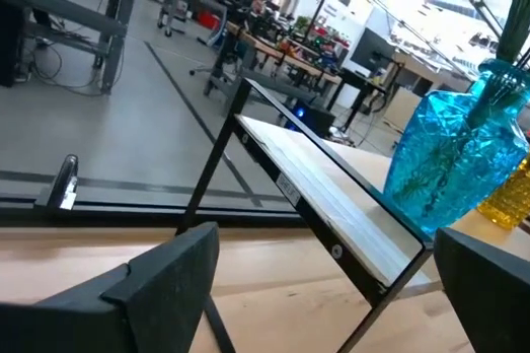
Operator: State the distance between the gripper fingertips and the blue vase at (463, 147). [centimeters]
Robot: 15.2 cm.
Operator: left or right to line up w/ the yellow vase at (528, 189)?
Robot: Right.
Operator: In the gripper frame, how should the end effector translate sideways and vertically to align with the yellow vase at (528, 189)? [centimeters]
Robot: 26.5 cm to the right; 8.5 cm down.
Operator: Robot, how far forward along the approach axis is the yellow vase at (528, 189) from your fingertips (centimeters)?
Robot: 27.6 cm.
